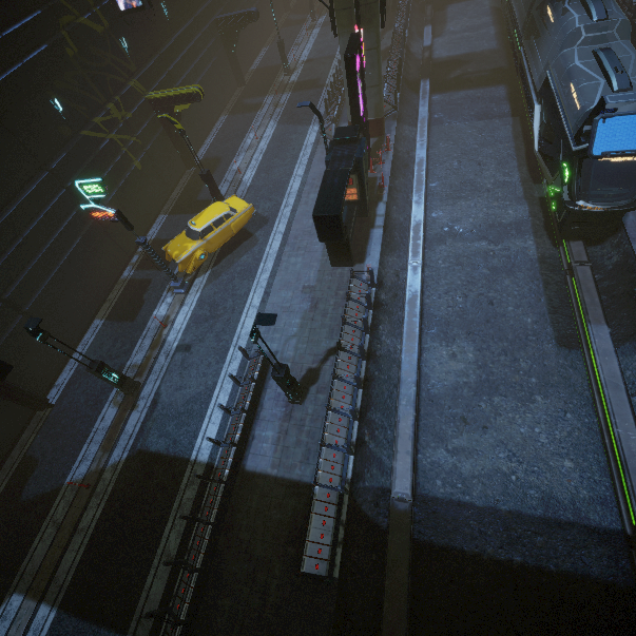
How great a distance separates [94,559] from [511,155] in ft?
89.4

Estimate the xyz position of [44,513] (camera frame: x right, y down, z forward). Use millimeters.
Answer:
(-10382, 7415, 12594)

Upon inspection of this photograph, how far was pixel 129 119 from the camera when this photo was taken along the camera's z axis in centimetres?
1942

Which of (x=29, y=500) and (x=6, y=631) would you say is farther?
(x=29, y=500)

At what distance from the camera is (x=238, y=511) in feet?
37.1

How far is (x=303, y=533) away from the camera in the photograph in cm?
1058

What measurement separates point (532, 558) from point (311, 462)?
7.08 m

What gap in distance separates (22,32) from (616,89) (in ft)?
77.0

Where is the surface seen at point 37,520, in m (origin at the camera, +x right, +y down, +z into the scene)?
(-10.58, 7.64, 12.50)

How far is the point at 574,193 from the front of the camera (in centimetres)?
1321

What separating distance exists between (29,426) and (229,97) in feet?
95.6

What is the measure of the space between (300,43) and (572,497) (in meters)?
41.1

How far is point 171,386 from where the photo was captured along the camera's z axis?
14567mm

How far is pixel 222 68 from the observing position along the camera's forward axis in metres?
28.5

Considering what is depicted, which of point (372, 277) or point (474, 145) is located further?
point (474, 145)

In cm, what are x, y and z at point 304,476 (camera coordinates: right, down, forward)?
(-48, 542, 1150)

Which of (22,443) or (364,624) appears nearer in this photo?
(364,624)

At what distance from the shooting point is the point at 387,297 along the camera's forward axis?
15692 mm

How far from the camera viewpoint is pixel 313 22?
35.9m

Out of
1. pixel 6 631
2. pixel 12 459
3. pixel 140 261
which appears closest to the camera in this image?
pixel 6 631

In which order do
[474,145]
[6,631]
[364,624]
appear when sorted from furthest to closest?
1. [474,145]
2. [6,631]
3. [364,624]

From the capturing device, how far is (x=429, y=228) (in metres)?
18.1

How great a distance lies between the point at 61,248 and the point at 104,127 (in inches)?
283
